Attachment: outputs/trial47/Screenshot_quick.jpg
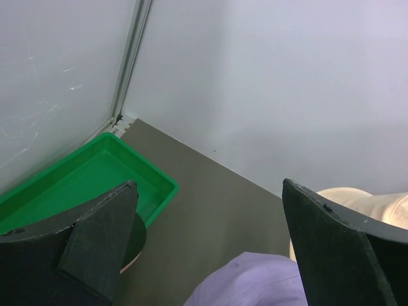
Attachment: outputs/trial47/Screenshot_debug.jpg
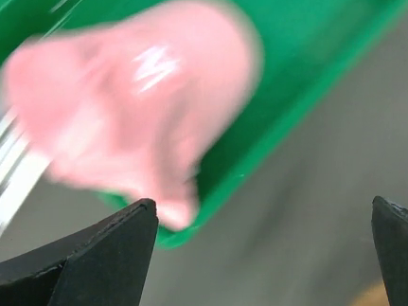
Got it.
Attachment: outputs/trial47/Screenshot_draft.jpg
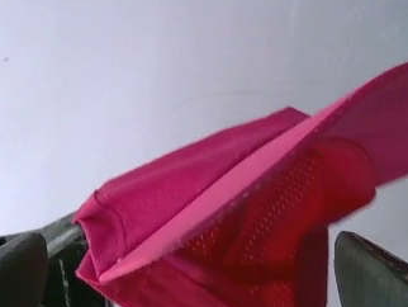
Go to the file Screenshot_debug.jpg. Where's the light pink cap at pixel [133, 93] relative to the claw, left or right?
Left.
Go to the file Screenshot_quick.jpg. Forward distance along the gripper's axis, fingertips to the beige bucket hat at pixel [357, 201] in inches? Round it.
5 in.
